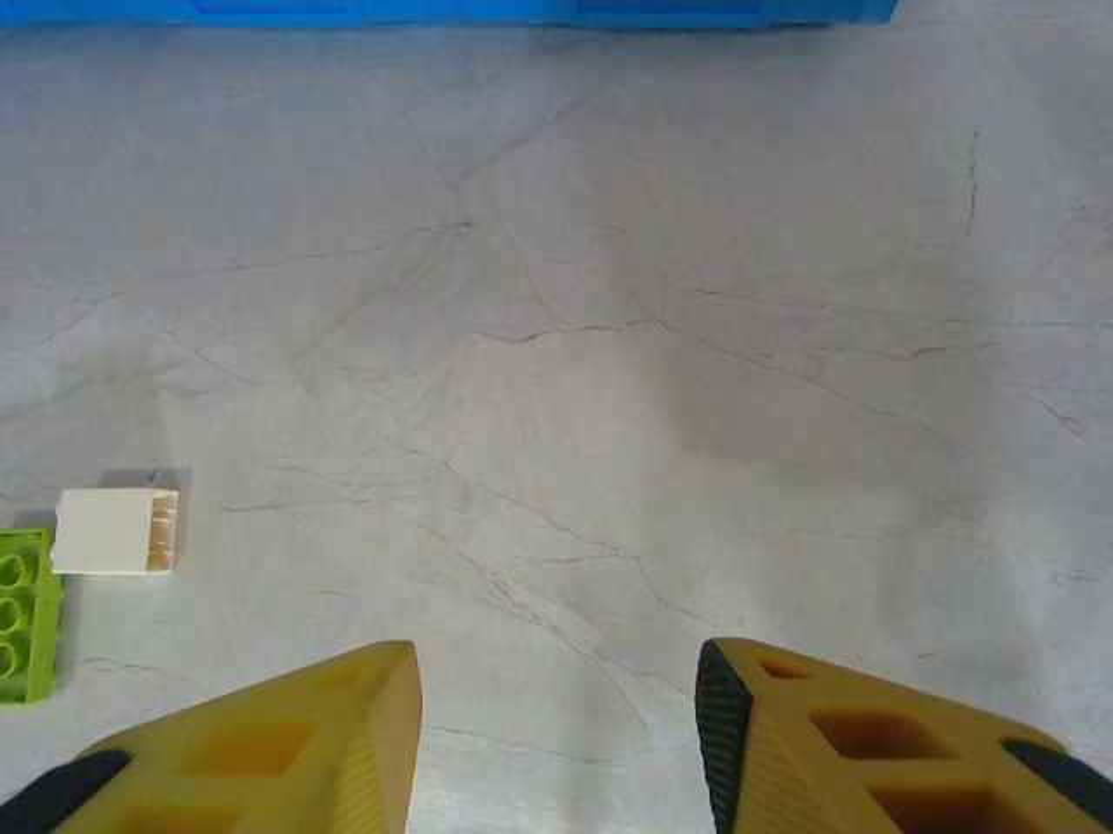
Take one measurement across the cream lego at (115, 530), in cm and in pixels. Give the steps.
Actual size ~ 3.2 cm
Edges: (115, 487), (115, 574)
Size in pixels = 574 - 487 = 87 px
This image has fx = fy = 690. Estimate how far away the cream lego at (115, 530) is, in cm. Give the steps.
Distance from the camera = focal length * actual size / size in pixels = 690 * 3.2 / 87 = 25.4 cm
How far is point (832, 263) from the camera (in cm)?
24.6
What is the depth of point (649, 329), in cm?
25.2
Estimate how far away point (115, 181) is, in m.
0.296
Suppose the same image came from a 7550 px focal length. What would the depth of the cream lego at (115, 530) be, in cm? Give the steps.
Distance from the camera = focal length * actual size / size in pixels = 7550 * 3.2 / 87 = 277.7 cm
